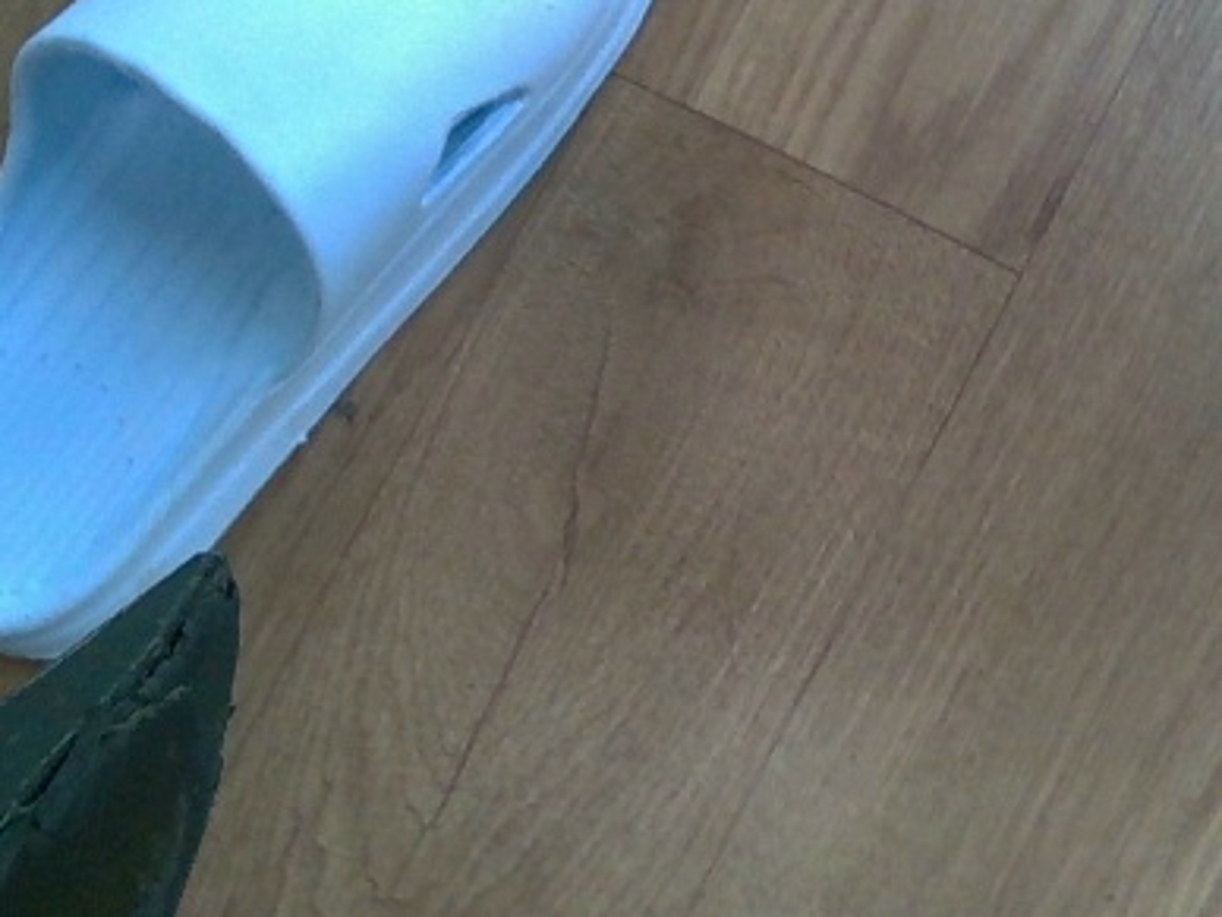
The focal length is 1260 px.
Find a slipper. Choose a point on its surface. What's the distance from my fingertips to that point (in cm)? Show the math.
Where the fingertips would meet: at (753, 598), depth ≈ 10.0 cm
Slipper: at (272, 127), depth ≈ 23.1 cm
Ahead = object depth - fingertip depth = 23.1 - 10.0 = 13.1 cm
Right of the fingertips ≈ -7.8 cm
Down from the fingertips ≈ -5.7 cm
Total distance = sqrt(ahead^2 + right^2 + down^2) = sqrt(13.1^2 + (-7.8)^2 + (-5.7)^2) = 16.3 cm
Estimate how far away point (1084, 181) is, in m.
0.272
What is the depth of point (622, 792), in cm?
26.7
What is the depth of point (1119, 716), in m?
0.257
